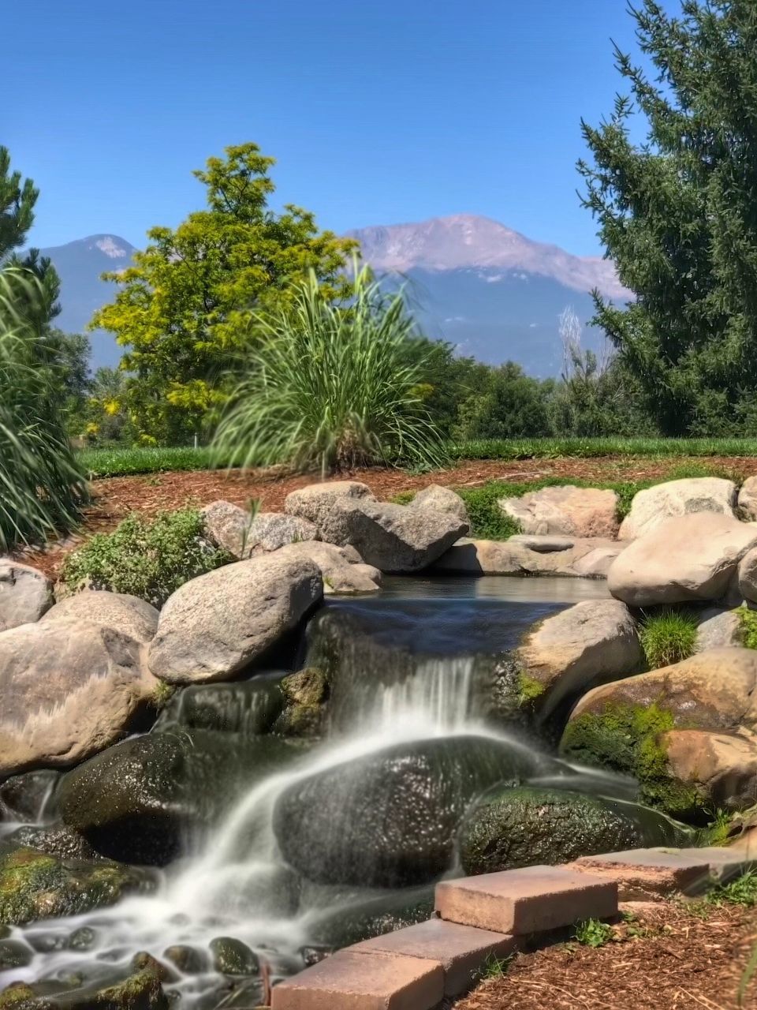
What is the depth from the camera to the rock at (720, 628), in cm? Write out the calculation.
Edges: (696, 631), (739, 631)
Actual size parallel to the image plane ≈ 25.8 cm
Size in the image = 739 - 696 = 43 px
Focal length ≈ 1160 px
Depth = focal length × actual size / size in the image = 1160 × 25.8 / 43 = 696.0 cm
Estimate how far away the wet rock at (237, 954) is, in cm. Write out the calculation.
Edges: (212, 956), (258, 956)
Actual size parallel to the image plane ≈ 20.7 cm
Size in the image = 258 - 212 = 46 px
Depth = focal length × actual size / size in the image = 1160 × 20.7 / 46 = 522.0 cm
